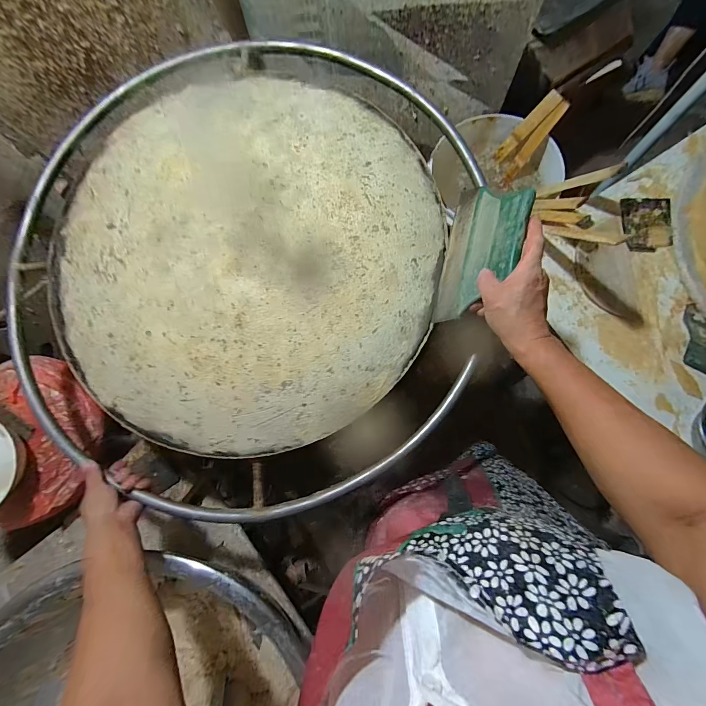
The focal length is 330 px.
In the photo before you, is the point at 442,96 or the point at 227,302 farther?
the point at 442,96

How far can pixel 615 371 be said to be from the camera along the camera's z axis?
62.9cm

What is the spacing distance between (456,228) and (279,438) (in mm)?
401

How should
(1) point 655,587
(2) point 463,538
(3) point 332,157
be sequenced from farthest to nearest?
(3) point 332,157
(2) point 463,538
(1) point 655,587

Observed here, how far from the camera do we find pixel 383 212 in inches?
20.85

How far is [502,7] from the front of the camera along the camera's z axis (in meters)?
0.637

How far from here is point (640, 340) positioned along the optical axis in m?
0.640

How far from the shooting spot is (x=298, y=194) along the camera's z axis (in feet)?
1.773

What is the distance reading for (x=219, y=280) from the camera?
0.523 metres

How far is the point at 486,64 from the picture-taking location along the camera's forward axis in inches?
28.77

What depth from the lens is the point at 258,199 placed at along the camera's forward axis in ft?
1.774

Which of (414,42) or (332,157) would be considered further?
(414,42)

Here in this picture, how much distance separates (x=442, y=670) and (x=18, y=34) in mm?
1023

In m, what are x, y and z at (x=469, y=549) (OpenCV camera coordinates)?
(0.084, 0.143, 0.241)

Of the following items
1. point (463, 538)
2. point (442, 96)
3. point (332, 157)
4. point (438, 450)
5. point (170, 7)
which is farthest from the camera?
point (438, 450)

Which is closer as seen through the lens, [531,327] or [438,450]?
[531,327]

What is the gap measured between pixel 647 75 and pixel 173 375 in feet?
5.905

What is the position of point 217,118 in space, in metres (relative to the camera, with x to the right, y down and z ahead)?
(-0.232, -0.400, 0.569)

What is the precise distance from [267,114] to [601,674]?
0.742m

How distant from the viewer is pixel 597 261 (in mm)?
659

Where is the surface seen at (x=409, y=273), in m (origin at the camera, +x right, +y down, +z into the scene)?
(0.086, -0.122, 0.512)

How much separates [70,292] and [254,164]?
36.5 cm

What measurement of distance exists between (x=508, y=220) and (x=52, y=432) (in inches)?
28.41
